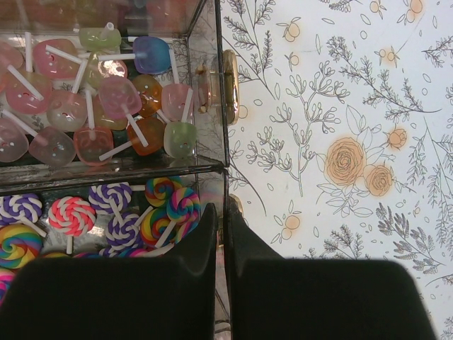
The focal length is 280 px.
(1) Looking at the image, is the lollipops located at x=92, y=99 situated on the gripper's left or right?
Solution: left
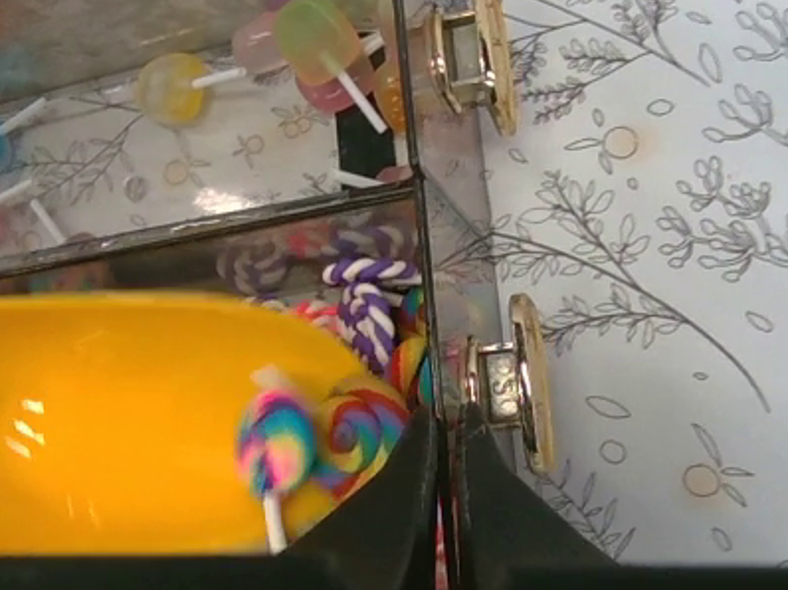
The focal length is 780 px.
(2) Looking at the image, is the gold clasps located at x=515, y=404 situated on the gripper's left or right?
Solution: right
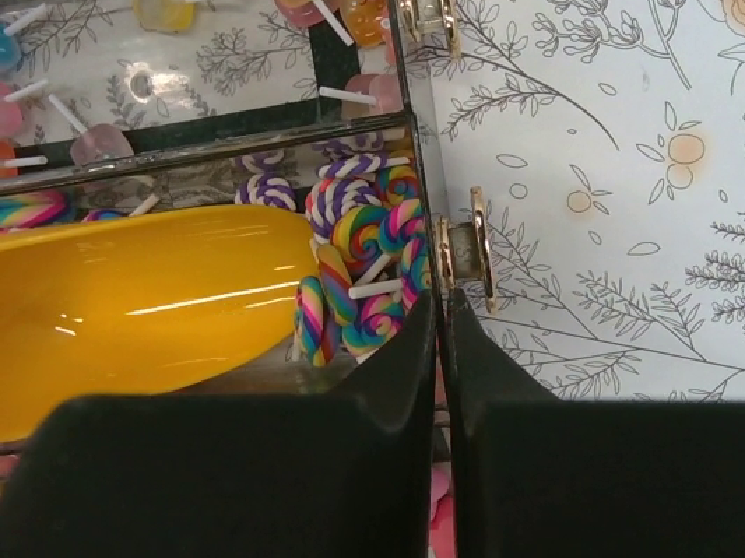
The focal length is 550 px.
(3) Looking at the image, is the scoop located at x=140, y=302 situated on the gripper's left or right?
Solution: left
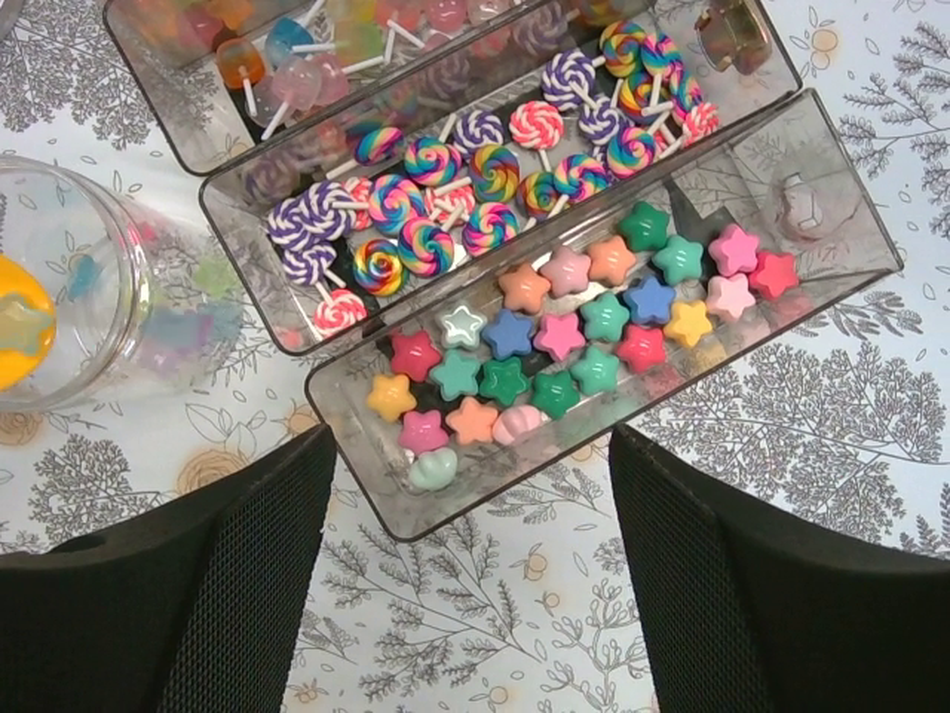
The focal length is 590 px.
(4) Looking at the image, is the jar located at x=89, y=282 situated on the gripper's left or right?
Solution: left
